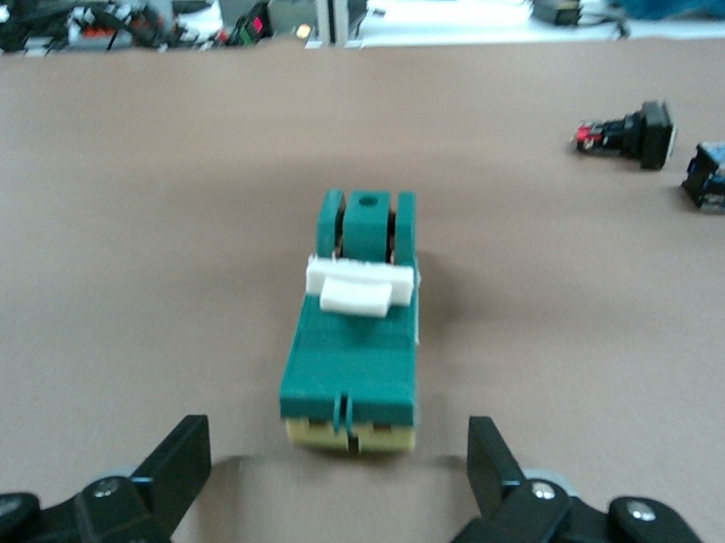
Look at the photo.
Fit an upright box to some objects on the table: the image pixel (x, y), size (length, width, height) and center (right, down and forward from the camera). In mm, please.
green terminal block: [348, 382]; [98, 42, 47]; [0, 16, 173] mm

